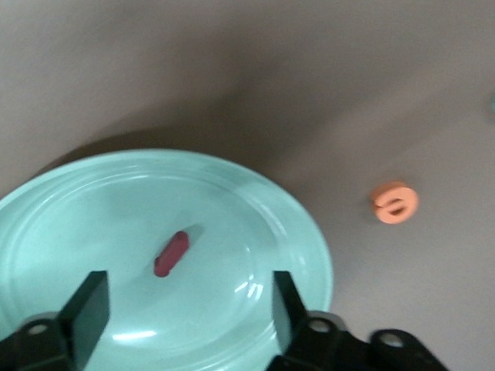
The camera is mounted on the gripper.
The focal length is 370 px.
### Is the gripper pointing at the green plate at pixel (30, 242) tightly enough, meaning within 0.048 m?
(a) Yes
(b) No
b

